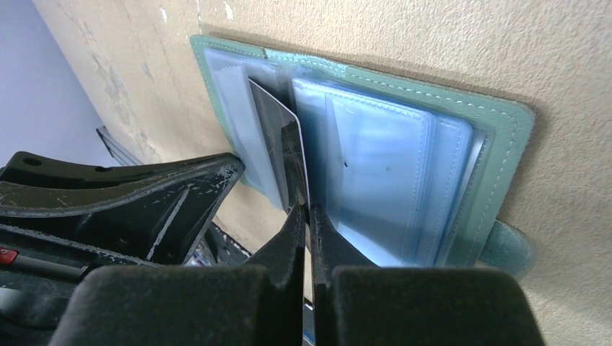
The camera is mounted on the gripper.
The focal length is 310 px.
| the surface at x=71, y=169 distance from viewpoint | 17.8cm |
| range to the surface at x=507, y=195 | 9.6cm |
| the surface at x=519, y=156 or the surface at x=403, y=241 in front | the surface at x=519, y=156 |
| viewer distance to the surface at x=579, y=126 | 7.4cm |
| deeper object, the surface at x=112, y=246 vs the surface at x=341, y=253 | the surface at x=112, y=246 |
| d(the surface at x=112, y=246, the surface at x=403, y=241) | 15.5cm |
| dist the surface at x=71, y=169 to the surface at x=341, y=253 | 17.4cm |
